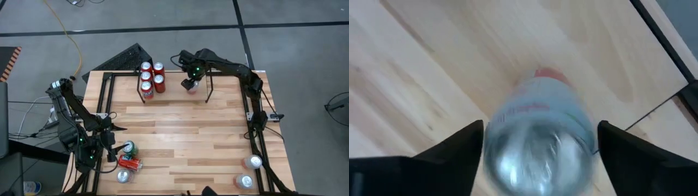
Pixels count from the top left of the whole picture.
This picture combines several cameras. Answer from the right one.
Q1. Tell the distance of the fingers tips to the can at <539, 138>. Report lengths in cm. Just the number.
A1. 1.3

